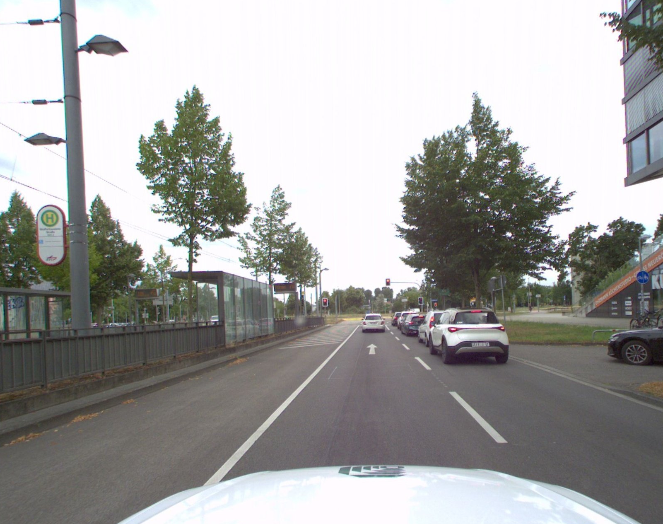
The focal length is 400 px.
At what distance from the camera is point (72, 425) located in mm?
5792

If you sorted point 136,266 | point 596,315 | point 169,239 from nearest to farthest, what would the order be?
point 169,239
point 596,315
point 136,266

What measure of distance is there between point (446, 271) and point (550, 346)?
563 inches

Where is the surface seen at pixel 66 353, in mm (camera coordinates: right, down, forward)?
(-4534, 1592, 7224)

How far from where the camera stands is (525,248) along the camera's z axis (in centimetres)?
2262

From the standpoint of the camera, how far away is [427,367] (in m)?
10.4

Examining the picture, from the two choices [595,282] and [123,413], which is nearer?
[123,413]

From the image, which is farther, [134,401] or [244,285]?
[244,285]

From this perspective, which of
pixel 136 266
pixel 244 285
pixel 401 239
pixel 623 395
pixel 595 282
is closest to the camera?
pixel 623 395

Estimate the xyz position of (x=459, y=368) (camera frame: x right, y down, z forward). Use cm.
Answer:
(340, 280, 1014)

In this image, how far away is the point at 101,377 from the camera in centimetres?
795

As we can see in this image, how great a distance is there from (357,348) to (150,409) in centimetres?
1098

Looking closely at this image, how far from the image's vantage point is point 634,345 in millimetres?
9640

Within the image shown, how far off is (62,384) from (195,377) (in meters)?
3.35

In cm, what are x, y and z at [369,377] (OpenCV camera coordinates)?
(91, 267, 911)

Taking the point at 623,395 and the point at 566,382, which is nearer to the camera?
the point at 623,395

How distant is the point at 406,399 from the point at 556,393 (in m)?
2.79

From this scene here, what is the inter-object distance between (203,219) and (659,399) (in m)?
12.6

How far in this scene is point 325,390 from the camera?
761 cm

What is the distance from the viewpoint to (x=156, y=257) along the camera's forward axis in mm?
34811

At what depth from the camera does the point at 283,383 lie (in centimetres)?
867

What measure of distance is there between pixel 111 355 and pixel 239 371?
343cm

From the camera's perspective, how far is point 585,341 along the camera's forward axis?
14872 mm
